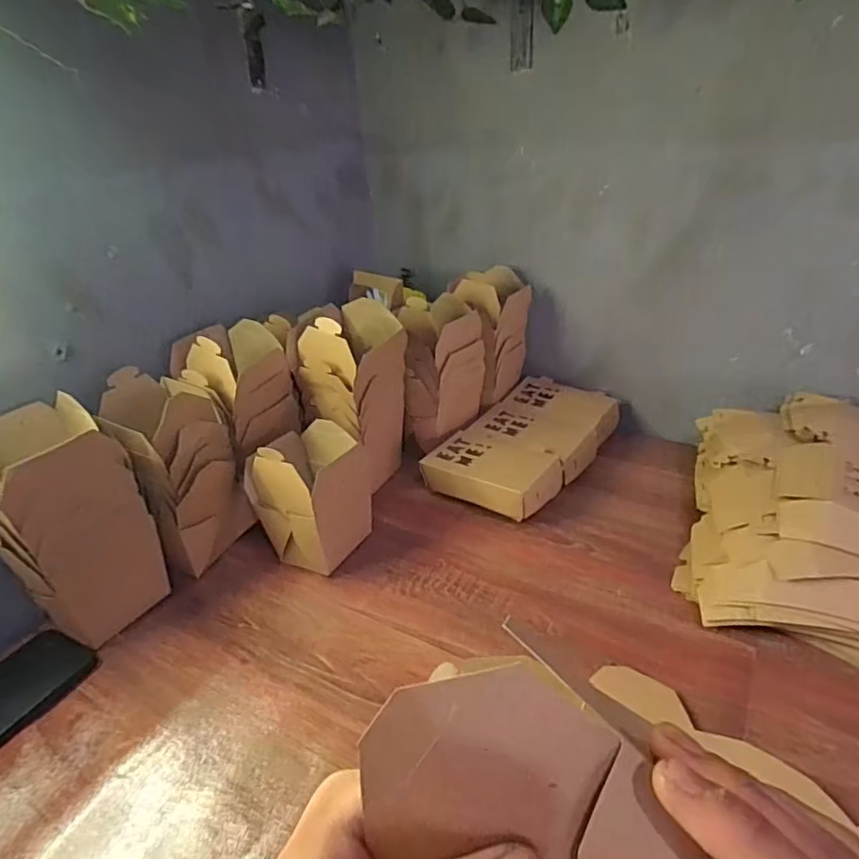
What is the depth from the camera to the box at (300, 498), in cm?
61.3
